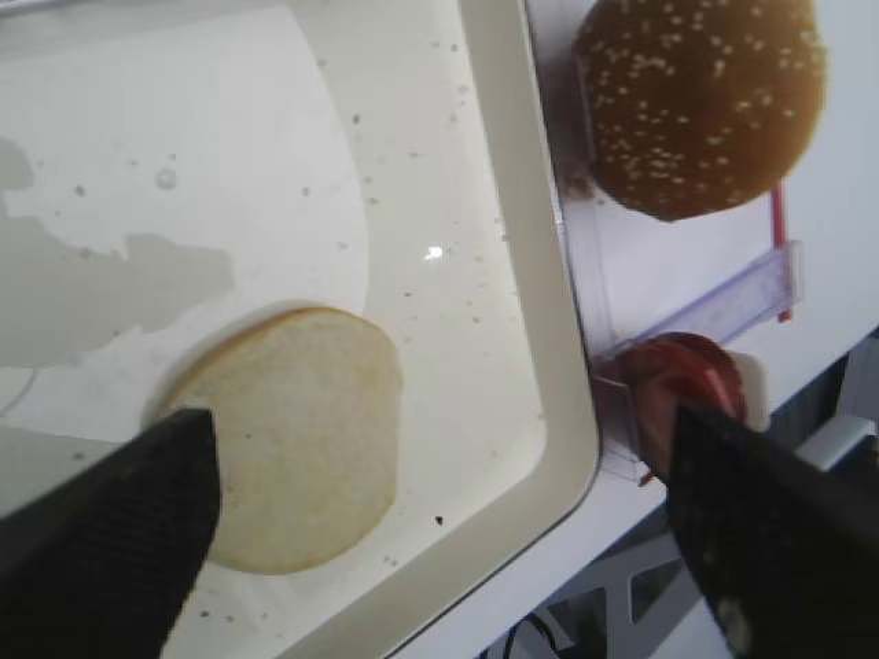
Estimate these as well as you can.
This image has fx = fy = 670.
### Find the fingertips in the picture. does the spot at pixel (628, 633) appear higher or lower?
lower

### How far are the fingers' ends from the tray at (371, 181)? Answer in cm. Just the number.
13

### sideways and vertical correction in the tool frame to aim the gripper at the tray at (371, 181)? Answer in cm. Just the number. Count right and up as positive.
[-2, 2]

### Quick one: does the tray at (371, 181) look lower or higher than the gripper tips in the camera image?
higher

